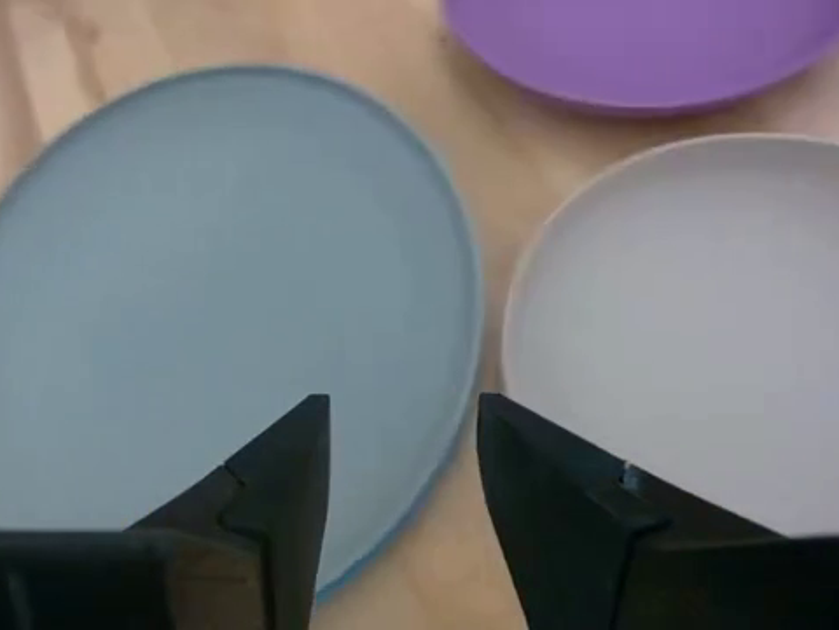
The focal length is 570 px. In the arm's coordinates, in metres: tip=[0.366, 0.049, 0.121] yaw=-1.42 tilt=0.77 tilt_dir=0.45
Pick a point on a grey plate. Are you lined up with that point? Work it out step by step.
Grey plate: at (205, 300)
Going straight down, the gripper lands at: (460, 479)
Error right in the image ≈ -0.115 m
Error up in the image ≈ 0.085 m
Image right, in the arm's axes = (cos(yaw), sin(yaw)) = (cos(-1.42), sin(-1.42)) = (0.150, -0.989)
Image up, in the arm's axes = (-sin(yaw), cos(yaw)) = (0.989, 0.150)
Move = error right × image right + error up × image up = -0.115 × (0.150, -0.989) + 0.085 × (0.989, 0.150) = (0.067, 0.126) m
New position = tip + move = (0.366, 0.049) + (0.067, 0.126) = (0.433, 0.175) m
Length of the move = √(0.067² + 0.126²) = 0.143 m
Lined up (within 0.02 m)? 0.143 ≥ 0.02, so no
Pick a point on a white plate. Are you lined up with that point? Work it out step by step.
White plate: at (710, 315)
Going straight down, the gripper lands at: (460, 479)
Error right in the image ≈ 0.104 m
Error up in the image ≈ 0.063 m
Image right, in the arm's axes = (cos(yaw), sin(yaw)) = (cos(-1.42), sin(-1.42)) = (0.150, -0.989)
Image up, in the arm's axes = (-sin(yaw), cos(yaw)) = (0.989, 0.150)
Move = error right × image right + error up × image up = 0.104 × (0.150, -0.989) + 0.063 × (0.989, 0.150) = (0.078, -0.093) m
New position = tip + move = (0.366, 0.049) + (0.078, -0.093) = (0.444, -0.044) m
Length of the move = √(0.078² + (-0.093)²) = 0.121 m
Lined up (within 0.02 m)? 0.121 ≥ 0.02, so no
